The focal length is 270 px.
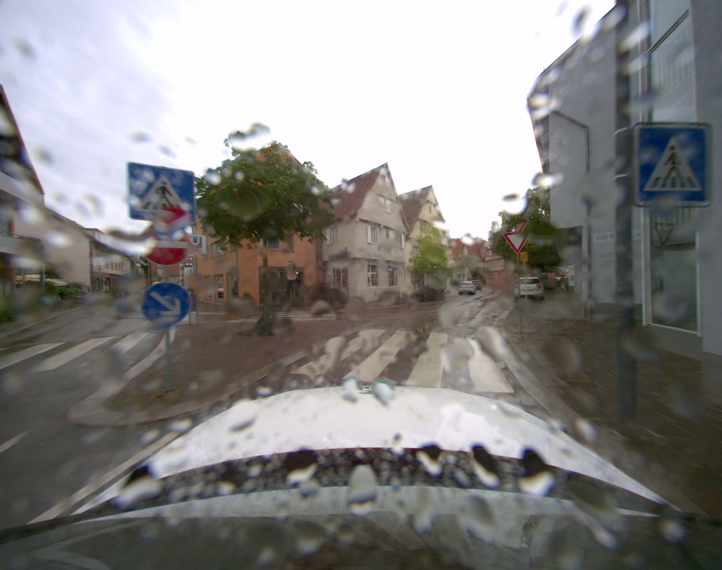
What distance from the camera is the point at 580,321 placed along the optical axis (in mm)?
9344

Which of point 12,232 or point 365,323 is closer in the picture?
point 365,323

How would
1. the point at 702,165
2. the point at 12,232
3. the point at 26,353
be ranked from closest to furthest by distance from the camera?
the point at 702,165 → the point at 26,353 → the point at 12,232

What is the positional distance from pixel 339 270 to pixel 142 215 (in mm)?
19833

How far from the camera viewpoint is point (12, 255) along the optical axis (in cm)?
1634

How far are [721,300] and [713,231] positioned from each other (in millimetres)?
902

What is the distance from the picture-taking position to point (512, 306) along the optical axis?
15.1 metres

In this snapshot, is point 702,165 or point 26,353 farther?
point 26,353

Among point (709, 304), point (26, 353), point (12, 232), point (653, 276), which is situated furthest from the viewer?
point (12, 232)

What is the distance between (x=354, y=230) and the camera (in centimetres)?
2044

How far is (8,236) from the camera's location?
1855 cm

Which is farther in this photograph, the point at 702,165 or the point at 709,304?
the point at 709,304

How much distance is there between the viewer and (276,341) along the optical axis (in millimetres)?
6961

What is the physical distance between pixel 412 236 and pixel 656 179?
25491mm

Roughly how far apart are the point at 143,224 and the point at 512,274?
59.4 m

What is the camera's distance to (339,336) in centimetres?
788

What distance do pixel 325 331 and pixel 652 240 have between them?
8.45 metres

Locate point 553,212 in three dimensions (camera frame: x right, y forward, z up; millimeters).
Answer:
(5741, 8285, 2158)

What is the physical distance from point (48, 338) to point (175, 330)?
4.12 m

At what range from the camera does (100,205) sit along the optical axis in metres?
3.40

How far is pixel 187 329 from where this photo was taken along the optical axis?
975cm

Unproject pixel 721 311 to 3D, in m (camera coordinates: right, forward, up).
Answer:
(4.59, 3.49, -0.36)

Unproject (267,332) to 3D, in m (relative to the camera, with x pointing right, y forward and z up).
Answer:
(-3.07, 8.44, -1.50)
